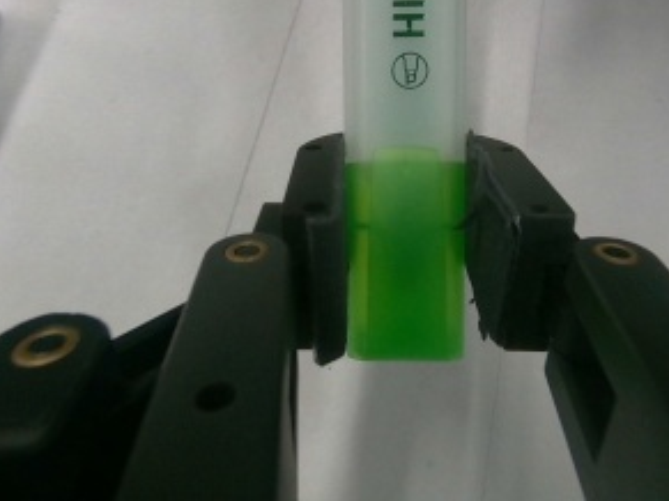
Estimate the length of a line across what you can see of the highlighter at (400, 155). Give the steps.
Real size ≈ 2.2 cm
Opposite edges: (345, 155), (463, 155)
Size in pixels = 463 − 345 = 118 px
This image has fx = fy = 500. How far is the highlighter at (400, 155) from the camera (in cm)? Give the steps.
Depth = focal length × real size ÷ size in pixels = 500 × 2.2 ÷ 118 = 9.3 cm
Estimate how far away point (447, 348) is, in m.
0.095
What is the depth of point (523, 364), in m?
0.151
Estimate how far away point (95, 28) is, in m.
0.184
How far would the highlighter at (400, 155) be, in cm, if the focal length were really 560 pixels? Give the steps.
Depth = focal length × real size ÷ size in pixels = 560 × 2.2 ÷ 118 = 10.4 cm
